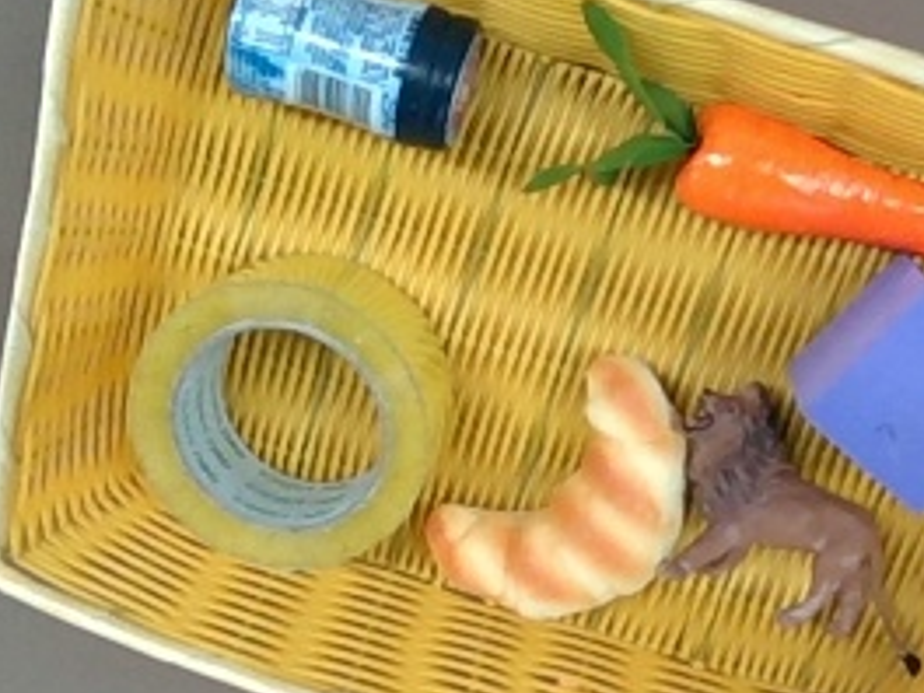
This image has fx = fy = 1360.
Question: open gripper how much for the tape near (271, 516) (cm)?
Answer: 11.5cm

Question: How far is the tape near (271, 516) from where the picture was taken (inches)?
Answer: 20.4in

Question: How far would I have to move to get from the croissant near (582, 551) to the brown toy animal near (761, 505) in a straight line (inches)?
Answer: 2.8in

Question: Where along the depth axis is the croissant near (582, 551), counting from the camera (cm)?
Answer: 52.3cm

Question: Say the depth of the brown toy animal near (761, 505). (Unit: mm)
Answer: 520mm

